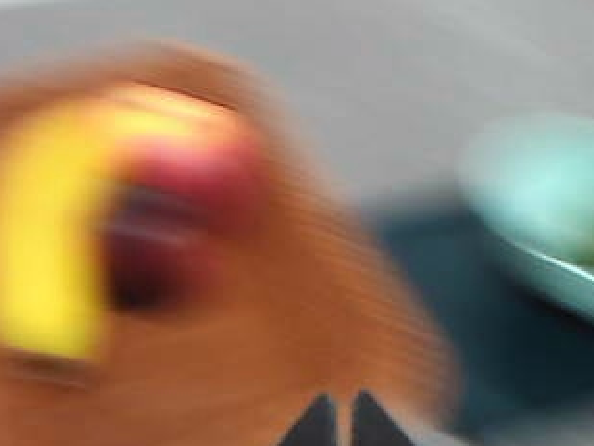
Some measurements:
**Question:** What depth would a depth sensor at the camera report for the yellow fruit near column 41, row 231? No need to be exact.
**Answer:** 44 cm from the camera.

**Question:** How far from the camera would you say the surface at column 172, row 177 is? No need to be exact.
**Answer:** That's 47 cm.

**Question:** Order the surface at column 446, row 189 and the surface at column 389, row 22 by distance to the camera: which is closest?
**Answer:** It looks like the surface at column 446, row 189 is nearer.

